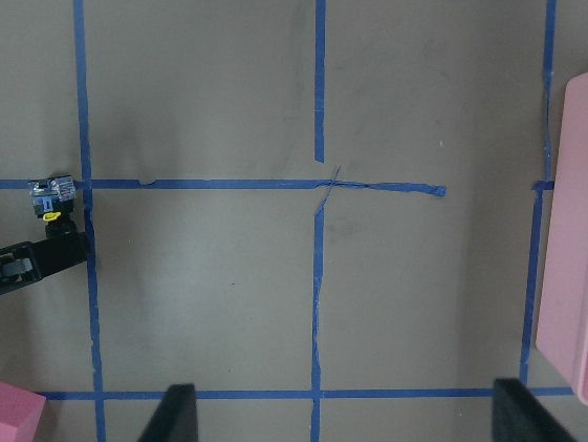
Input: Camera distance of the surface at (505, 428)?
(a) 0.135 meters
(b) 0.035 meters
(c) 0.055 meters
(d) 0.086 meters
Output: a
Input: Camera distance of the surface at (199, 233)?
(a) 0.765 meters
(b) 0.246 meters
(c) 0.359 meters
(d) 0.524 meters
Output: d
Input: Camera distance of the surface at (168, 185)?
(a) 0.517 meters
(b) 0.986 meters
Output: a
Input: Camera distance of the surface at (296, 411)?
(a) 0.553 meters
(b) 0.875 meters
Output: a
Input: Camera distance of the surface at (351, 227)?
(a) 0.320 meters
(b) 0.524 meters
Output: b
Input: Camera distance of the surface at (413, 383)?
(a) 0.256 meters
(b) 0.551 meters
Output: b
